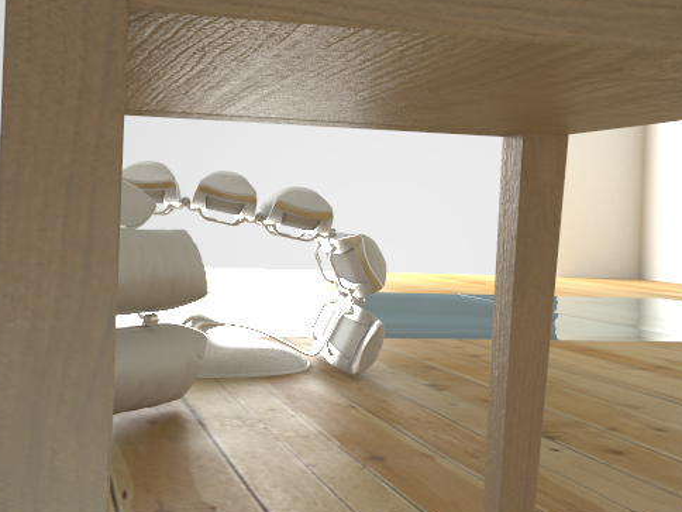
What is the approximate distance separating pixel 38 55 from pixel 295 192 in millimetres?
2157

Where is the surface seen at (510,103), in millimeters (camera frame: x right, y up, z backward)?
(94, 84, -685)

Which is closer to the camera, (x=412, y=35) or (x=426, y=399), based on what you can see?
(x=412, y=35)

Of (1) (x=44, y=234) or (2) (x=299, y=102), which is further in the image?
(2) (x=299, y=102)

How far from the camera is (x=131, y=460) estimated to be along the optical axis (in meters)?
1.66

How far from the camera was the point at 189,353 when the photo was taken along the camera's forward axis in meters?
2.05

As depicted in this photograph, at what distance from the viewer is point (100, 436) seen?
425 mm

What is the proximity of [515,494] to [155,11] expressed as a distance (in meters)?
0.59

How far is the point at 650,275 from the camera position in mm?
9073

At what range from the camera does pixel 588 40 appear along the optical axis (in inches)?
18.3

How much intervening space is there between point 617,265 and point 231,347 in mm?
6913

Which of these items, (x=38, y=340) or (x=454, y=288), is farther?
(x=454, y=288)

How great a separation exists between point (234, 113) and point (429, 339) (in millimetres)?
2820

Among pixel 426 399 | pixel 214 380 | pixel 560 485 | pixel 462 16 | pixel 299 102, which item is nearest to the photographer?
pixel 462 16

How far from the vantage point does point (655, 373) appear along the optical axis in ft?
9.52

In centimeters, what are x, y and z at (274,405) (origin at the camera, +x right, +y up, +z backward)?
(-12, -26, -219)

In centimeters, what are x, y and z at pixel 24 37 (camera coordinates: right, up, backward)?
(-10, 7, -41)

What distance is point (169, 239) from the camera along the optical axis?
6.59ft

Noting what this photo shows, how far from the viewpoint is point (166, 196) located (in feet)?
8.36

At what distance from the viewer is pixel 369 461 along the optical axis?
170cm

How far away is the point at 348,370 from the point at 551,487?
3.42 ft

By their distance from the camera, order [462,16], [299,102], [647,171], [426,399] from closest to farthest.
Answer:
[462,16] < [299,102] < [426,399] < [647,171]

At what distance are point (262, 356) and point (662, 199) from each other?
674 cm
